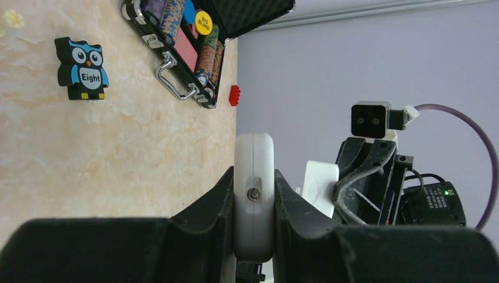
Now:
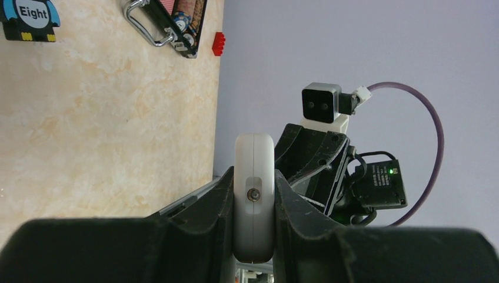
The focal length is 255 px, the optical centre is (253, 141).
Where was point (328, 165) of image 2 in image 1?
moved
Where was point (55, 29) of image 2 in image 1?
[104, 89]
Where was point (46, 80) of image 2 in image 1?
[94, 131]
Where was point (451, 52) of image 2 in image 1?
[455, 84]
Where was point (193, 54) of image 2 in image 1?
[213, 105]
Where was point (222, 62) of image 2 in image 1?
[238, 112]
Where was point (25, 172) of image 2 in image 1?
[72, 211]
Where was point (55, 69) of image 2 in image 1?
[101, 121]
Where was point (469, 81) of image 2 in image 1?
[480, 109]
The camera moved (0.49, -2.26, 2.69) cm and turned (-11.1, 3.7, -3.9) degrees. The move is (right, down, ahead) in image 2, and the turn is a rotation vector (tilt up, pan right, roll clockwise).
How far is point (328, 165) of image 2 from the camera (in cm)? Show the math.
Same point in image 1: it moved, so can't triangulate
Estimated depth ≈ 26.1 cm
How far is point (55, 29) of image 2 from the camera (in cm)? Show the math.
Same point in image 1: (104, 89)
Lens distortion: small
Corrected for the turn = (104, 89) rotated by (11.1, -3.7, 3.9) degrees = (76, 19)
Shift in x = 76 - 55 = 21 px
Pixels from centre = 76 - 253 = -177 px
Depth = (focal length × move right - pixels from centre × move ahead) / shift = (255 × 0.49 - (-177) × 2.69) / 21 = (124.95 - (-476.13)) / 21 = 601.08 / 21 = 28.6 cm
